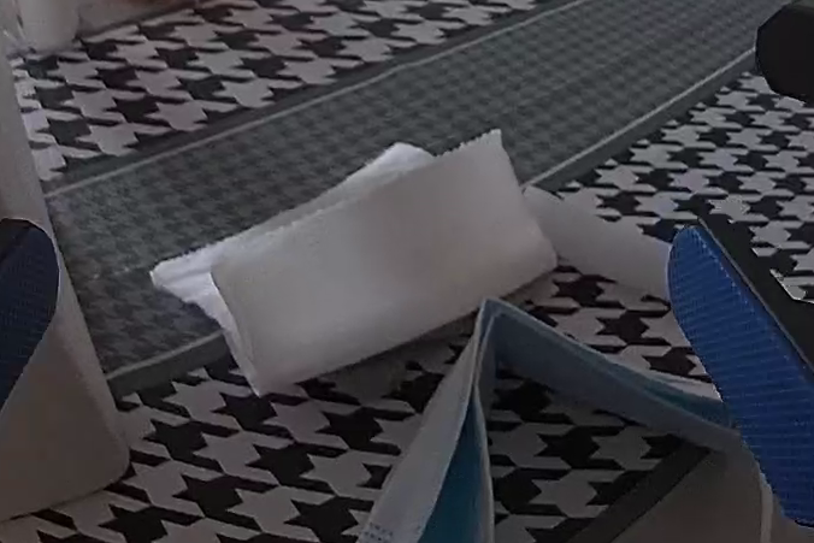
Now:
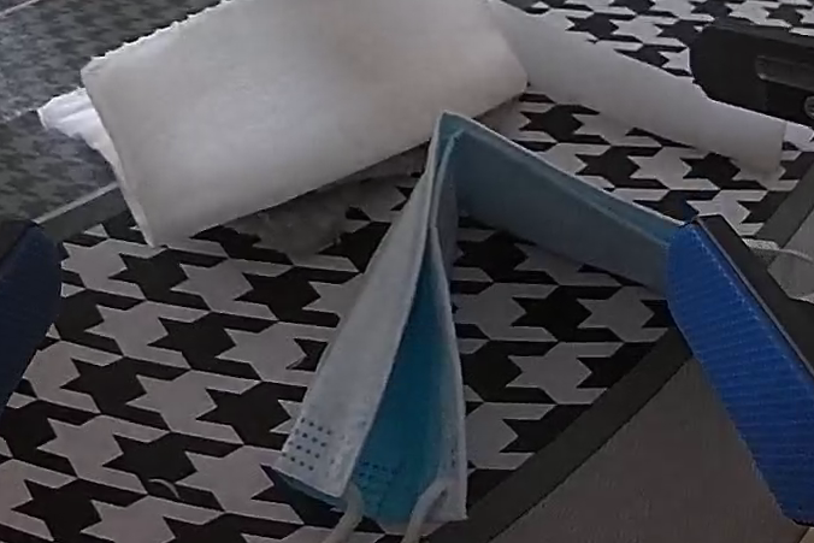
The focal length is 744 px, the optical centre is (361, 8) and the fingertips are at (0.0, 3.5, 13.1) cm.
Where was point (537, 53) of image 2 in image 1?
[566, 234]
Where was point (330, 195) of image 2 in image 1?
[395, 354]
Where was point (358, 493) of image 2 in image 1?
out of view
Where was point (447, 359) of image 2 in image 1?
[483, 480]
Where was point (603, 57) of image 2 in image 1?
[623, 235]
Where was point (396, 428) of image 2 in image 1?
[442, 531]
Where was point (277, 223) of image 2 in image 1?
[351, 374]
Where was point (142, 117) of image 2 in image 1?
[252, 295]
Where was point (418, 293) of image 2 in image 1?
[464, 427]
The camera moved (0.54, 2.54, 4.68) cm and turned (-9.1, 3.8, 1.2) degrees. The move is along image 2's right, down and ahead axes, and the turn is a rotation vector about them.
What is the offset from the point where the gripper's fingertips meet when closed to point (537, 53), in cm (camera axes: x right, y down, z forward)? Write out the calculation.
Same point in image 1: (566, 234)
Lens distortion: too large to triangulate
Depth by eye ~ 22.3 cm
Right of the camera = (x - centre x) * depth / focal length = (537 - 361) * 22.3 / 744 = 5.3 cm
Down from the camera = (y - centre y) * depth / focal length = (53 - 8) * 22.3 / 744 = 1.3 cm
From the fingertips = (right, down, depth) - fingertips = (5.3, 1.3, 22.3) - (0.0, 3.5, 13.1) = (5.3, -2.2, 9.2) cm
Would the fingertips close on that exact spot? no
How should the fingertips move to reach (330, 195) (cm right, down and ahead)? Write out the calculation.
Same point in image 1: (395, 354)
Lens distortion: too large to triangulate
Depth by eye ~ 18.9 cm
Right of the camera ~ -0.8 cm
Down from the camera ~ 4.9 cm
From the fingertips = (right, down, depth) - fingertips = (-0.8, 4.9, 18.9) - (0.0, 3.5, 13.1) = (-0.8, 1.4, 5.8) cm
Would the fingertips close on that exact spot? no
